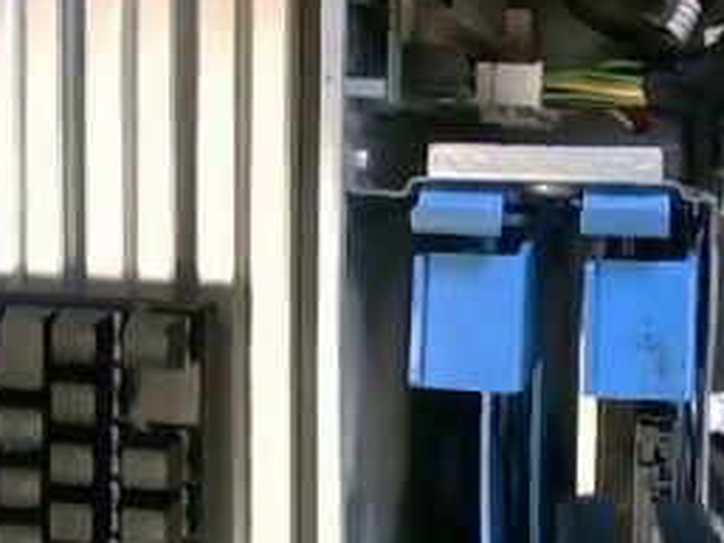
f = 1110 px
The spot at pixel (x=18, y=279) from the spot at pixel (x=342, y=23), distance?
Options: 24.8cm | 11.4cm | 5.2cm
24.8cm
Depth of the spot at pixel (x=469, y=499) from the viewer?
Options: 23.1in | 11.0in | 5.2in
11.0in
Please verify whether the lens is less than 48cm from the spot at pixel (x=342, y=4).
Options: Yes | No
Yes
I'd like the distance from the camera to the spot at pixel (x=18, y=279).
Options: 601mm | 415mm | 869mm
415mm
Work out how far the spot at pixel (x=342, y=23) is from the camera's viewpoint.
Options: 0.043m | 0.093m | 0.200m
0.200m
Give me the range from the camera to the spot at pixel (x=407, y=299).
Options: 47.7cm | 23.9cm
23.9cm
